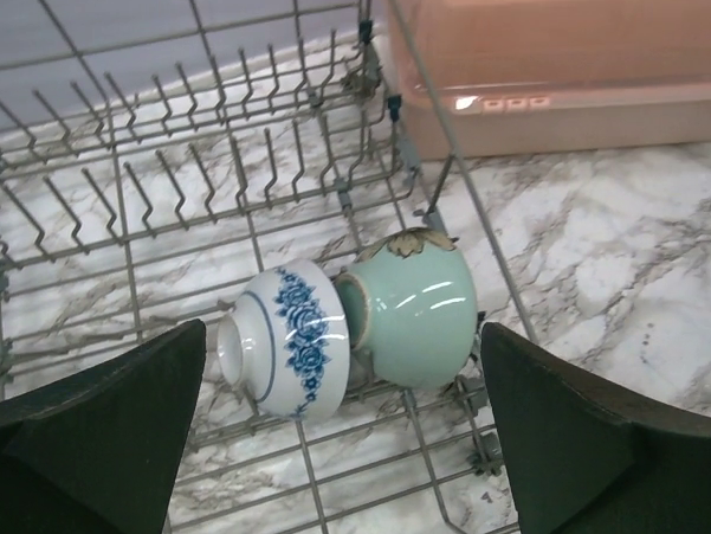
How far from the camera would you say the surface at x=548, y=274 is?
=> 18 inches
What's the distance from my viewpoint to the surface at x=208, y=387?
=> 16 inches
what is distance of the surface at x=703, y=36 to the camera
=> 14 inches
